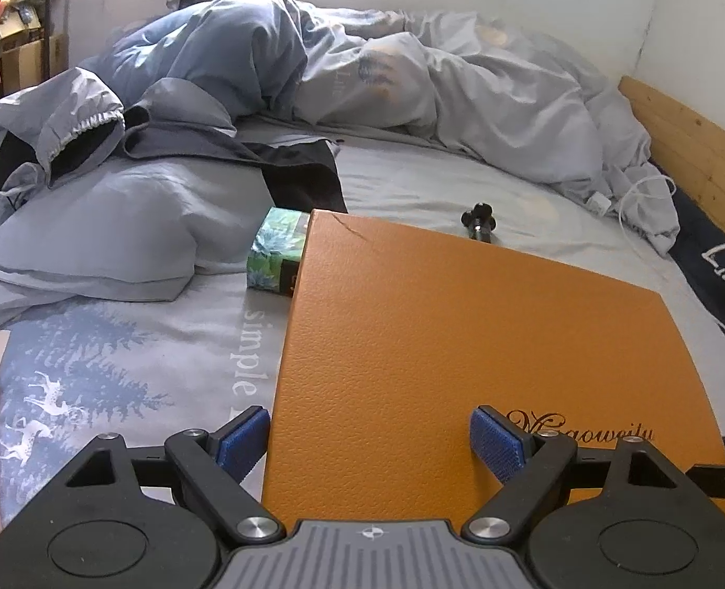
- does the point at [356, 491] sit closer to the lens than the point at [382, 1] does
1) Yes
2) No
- 1
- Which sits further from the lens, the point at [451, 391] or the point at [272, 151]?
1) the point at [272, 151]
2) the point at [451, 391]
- 1
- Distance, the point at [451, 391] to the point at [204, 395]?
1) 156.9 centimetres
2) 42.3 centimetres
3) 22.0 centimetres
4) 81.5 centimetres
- 3
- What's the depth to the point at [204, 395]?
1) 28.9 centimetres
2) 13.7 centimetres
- 1
